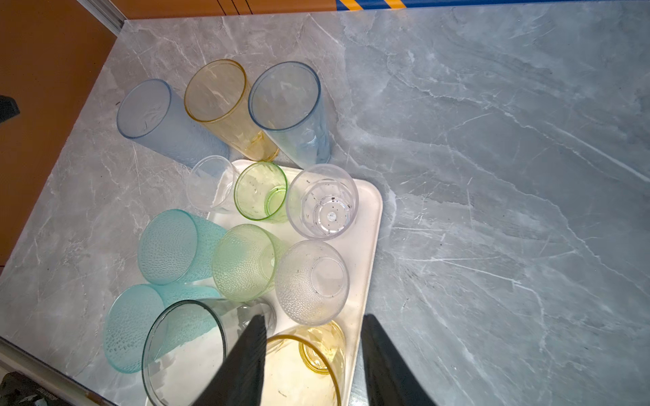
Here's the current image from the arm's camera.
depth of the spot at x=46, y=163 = 54.3 cm
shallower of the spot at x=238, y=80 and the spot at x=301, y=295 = the spot at x=301, y=295
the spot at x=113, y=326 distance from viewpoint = 24.8 cm
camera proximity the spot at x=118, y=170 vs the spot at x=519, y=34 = the spot at x=519, y=34
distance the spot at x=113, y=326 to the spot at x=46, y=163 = 55.5 cm
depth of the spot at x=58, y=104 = 55.4 cm
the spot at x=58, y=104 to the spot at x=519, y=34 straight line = 96.5 cm
